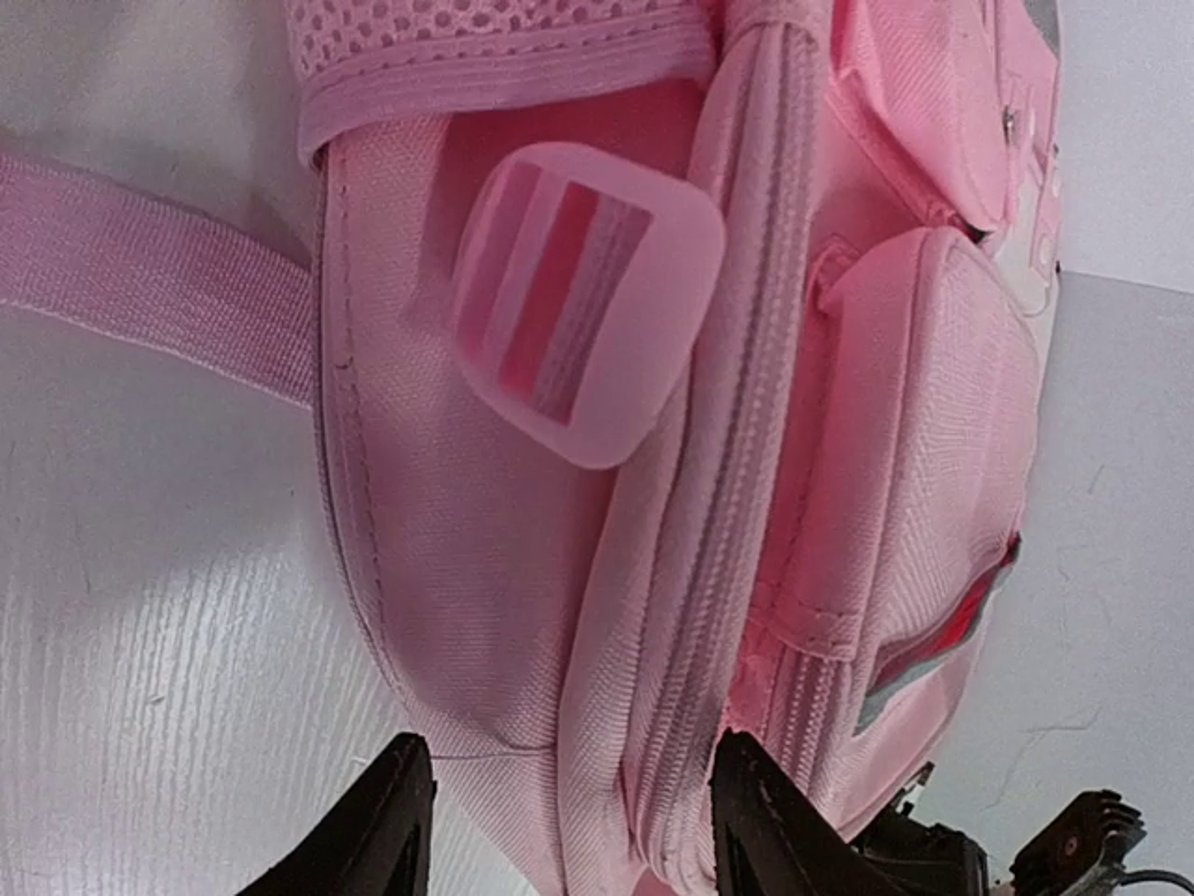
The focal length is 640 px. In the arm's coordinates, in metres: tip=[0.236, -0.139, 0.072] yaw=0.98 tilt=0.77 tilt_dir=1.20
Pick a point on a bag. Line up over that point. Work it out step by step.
Bag: pixel (681, 284)
Where the gripper would land: (583, 758)
Gap right in the image ≈ 0.005 m
Gap up in the image ≈ 0.073 m
Image right, in the arm's axes = (cos(yaw), sin(yaw)) = (cos(0.98), sin(0.98)) = (0.557, 0.830)
Image up, in the arm's axes = (-sin(yaw), cos(yaw)) = (-0.830, 0.557)
Move = gap right × image right + gap up × image up = 0.005 × (0.557, 0.830) + 0.073 × (-0.830, 0.557) = (-0.058, 0.045) m
New position = tip + move = (0.236, -0.139) + (-0.058, 0.045) = (0.178, -0.094) m
Distance to move = √((-0.058)² + 0.045²) = 0.073 m
Lined up already (within 0.02 m)? 0.073 ≥ 0.02, so no
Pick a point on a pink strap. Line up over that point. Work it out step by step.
Pink strap: pixel (125, 266)
Where the gripper would land: (583, 758)
Gap right in the image ≈ -0.045 m
Gap up in the image ≈ 0.081 m
Image right, in the arm's axes = (cos(yaw), sin(yaw)) = (cos(0.98), sin(0.98)) = (0.557, 0.830)
Image up, in the arm's axes = (-sin(yaw), cos(yaw)) = (-0.830, 0.557)
Move = gap right × image right + gap up × image up = -0.045 × (0.557, 0.830) + 0.081 × (-0.830, 0.557) = (-0.092, 0.008) m
New position = tip + move = (0.236, -0.139) + (-0.092, 0.008) = (0.144, -0.131) m
Distance to move = √((-0.092)² + 0.008²) = 0.092 m
Lined up already (within 0.02 m)? 0.092 ≥ 0.02, so no
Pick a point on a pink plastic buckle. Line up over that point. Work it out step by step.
Pink plastic buckle: pixel (573, 368)
Where the gripper would land: (583, 758)
Gap right in the image ≈ -0.002 m
Gap up in the image ≈ 0.062 m
Image right, in the arm's axes = (cos(yaw), sin(yaw)) = (cos(0.98), sin(0.98)) = (0.557, 0.830)
Image up, in the arm's axes = (-sin(yaw), cos(yaw)) = (-0.830, 0.557)
Move = gap right × image right + gap up × image up = -0.002 × (0.557, 0.830) + 0.062 × (-0.830, 0.557) = (-0.053, 0.033) m
New position = tip + move = (0.236, -0.139) + (-0.053, 0.033) = (0.183, -0.106) m
Distance to move = √((-0.053)² + 0.033²) = 0.062 m
Lined up already (within 0.02 m)? 0.062 ≥ 0.02, so no
